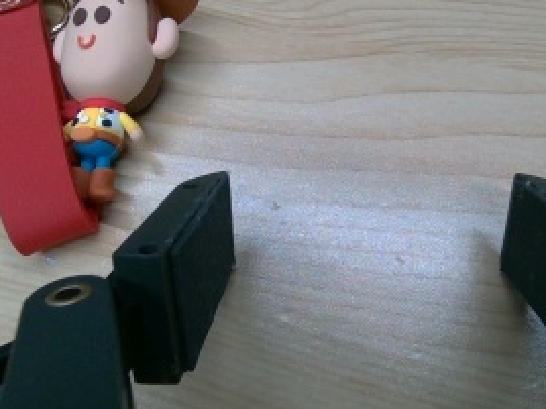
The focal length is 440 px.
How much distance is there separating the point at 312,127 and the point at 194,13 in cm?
6.2

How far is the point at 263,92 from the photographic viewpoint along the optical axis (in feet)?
0.433

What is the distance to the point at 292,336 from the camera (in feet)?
0.326

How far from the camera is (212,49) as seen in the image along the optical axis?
14.2 centimetres

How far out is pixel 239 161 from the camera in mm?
122

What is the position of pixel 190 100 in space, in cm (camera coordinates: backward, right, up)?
(-13.3, -2.4, 3.1)

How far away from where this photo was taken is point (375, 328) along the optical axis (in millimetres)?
98

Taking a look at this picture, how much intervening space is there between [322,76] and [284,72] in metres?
0.012

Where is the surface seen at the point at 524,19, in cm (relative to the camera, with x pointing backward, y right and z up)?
(-13.5, 8.4, 6.2)

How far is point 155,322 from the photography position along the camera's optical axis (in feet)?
0.223

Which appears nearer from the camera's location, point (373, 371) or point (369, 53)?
point (373, 371)

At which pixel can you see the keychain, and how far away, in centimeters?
(94, 76), 11.6 centimeters

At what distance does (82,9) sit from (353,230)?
9.0 cm

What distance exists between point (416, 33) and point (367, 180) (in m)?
0.058

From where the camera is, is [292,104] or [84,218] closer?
[84,218]

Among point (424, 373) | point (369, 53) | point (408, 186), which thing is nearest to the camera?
point (424, 373)

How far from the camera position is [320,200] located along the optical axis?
11.4cm

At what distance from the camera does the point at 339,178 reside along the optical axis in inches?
4.56
